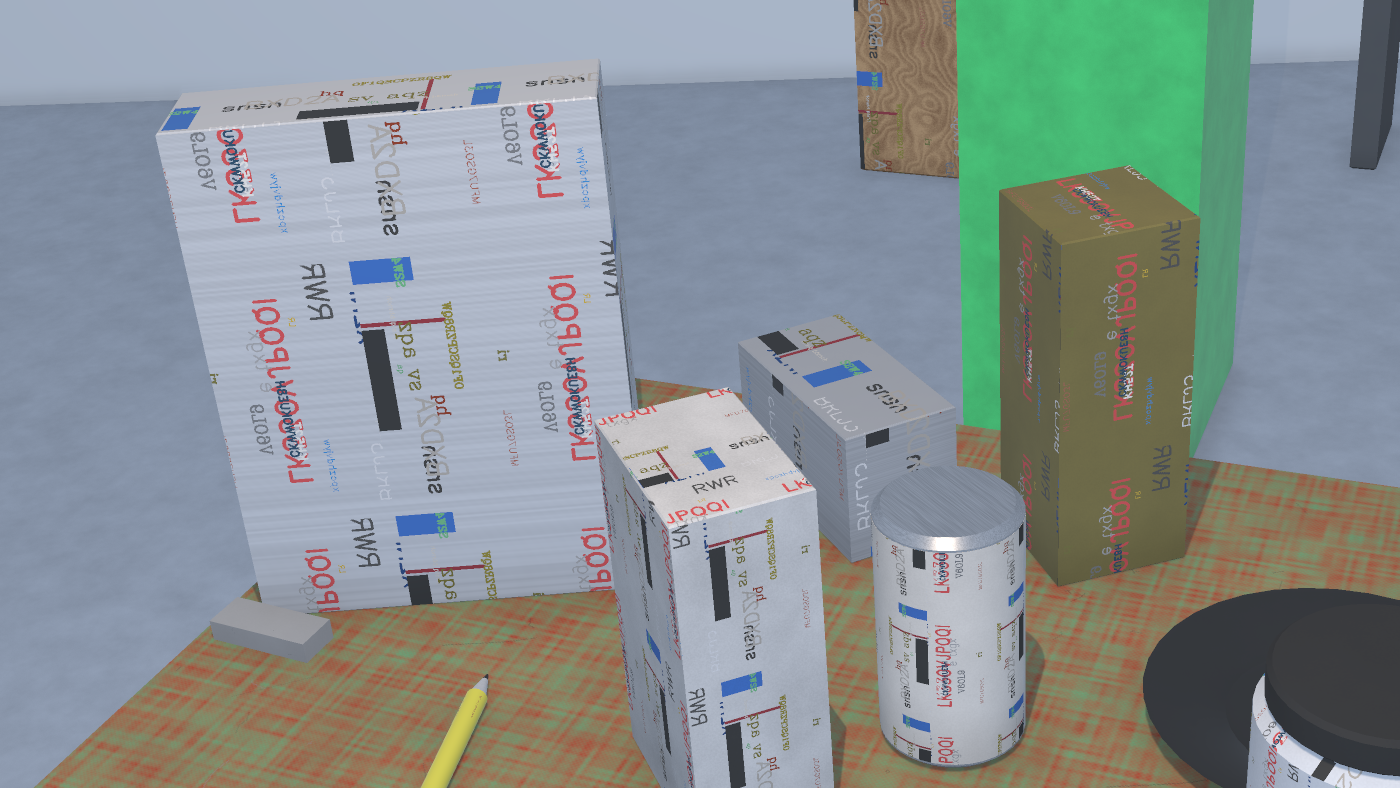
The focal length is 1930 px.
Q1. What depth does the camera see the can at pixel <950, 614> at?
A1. approximately 0.8m

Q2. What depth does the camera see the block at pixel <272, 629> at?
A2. approximately 1.0m

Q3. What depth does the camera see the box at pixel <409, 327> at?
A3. approximately 0.9m

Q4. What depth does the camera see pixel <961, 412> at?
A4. approximately 2.5m

